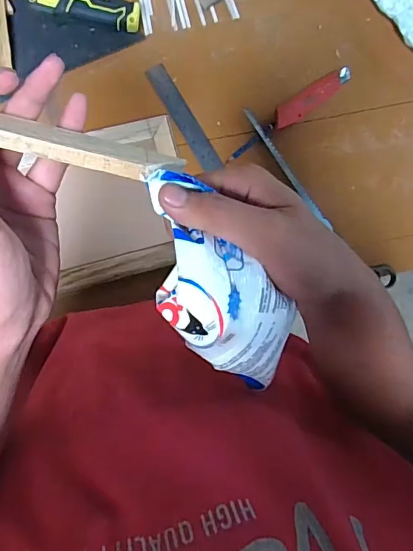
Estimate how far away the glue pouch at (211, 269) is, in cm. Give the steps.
Endpoints: (145, 179), (277, 369)
True size ≈ 13.3 cm
Apparent size = √((277 - 145)² + (369 - 179)²) = 231 px
Focal length ≈ 460 px
Distance from the camera = focal length × true size / apparent size = 460 × 13.3 / 231 = 26.5 cm
